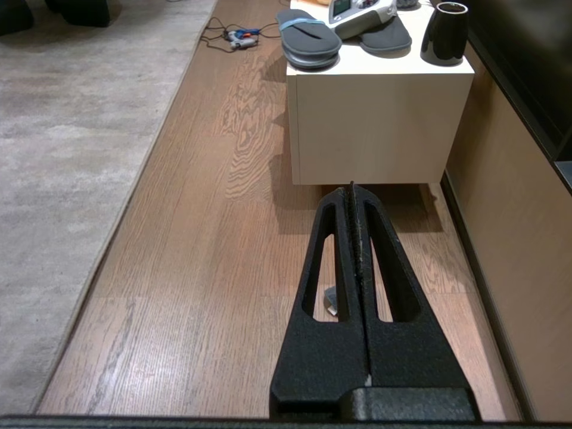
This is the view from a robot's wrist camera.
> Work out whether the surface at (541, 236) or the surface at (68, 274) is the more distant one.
the surface at (68, 274)
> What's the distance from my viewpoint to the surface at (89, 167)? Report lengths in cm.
122.7 cm
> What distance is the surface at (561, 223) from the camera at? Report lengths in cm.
55.7 cm
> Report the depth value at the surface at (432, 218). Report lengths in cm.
102.9 cm
